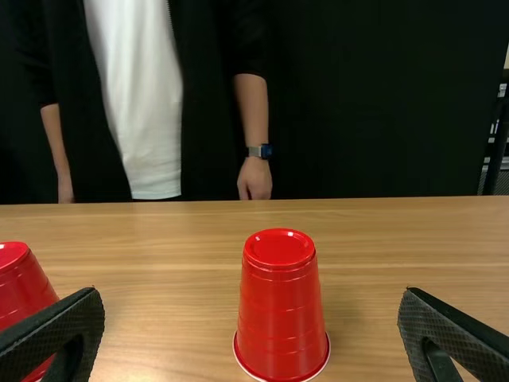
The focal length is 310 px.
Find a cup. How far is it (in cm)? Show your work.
Position in the image: (281, 344)
Opposite edges: (239, 305), (321, 305)
Size in the image = 321 − 239 = 82 px
Real size ≈ 7.2 cm
Depth = focal length × real size ÷ size in the image = 310 × 7.2 ÷ 82 = 27.2 cm
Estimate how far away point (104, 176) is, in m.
0.695
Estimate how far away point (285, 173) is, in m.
0.861
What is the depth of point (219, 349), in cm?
30.3
